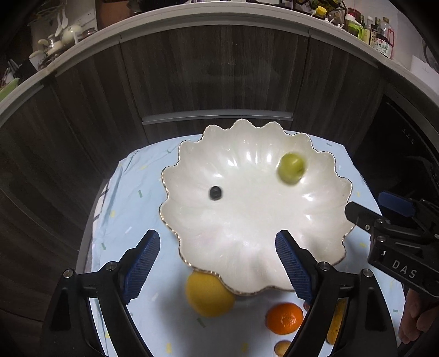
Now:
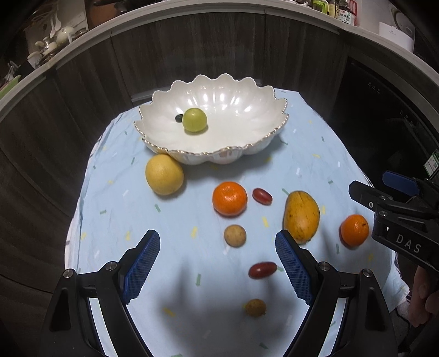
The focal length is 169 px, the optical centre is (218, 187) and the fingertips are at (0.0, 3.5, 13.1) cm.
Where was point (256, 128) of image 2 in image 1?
[310, 211]
